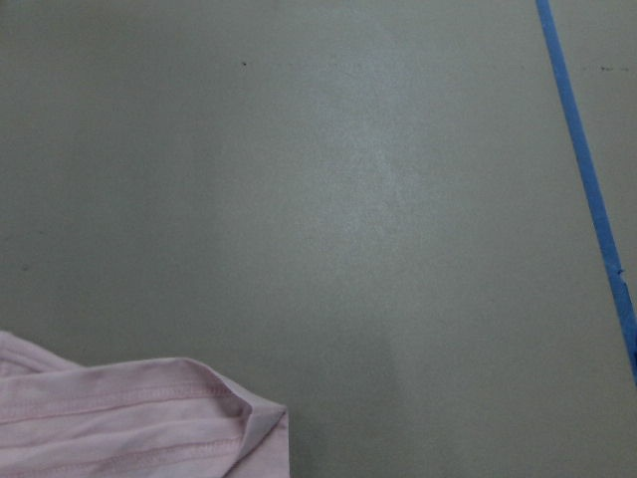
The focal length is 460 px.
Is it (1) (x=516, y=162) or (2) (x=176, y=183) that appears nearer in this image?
(2) (x=176, y=183)

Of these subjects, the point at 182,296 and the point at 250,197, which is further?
the point at 250,197

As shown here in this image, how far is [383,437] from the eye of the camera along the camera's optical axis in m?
0.23

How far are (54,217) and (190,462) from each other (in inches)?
5.91

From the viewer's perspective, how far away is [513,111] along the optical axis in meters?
0.30

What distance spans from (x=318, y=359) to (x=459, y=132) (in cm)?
16.8

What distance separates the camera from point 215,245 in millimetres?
255

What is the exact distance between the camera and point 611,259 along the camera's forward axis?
269 millimetres

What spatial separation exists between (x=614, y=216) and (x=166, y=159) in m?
0.27

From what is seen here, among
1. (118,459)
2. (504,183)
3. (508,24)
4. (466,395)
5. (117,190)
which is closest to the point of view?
(118,459)

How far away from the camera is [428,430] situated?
22.9 centimetres

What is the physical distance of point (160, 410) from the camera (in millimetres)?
222

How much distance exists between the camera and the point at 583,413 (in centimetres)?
23.7

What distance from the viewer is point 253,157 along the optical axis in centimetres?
27.7

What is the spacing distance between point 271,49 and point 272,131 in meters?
0.07

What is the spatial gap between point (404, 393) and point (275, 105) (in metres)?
0.19

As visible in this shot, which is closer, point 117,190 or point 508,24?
point 117,190

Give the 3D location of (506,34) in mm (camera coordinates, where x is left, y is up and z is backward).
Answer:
(-132, 144, -327)

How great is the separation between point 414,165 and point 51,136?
8.58 inches

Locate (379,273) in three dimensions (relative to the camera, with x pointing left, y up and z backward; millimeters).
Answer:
(-33, -20, -256)

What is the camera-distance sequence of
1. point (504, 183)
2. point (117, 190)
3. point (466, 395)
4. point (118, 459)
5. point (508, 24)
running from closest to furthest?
1. point (118, 459)
2. point (466, 395)
3. point (117, 190)
4. point (504, 183)
5. point (508, 24)

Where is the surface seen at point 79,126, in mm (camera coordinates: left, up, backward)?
(144, 66, -275)

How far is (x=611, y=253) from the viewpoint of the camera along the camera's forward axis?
271 millimetres
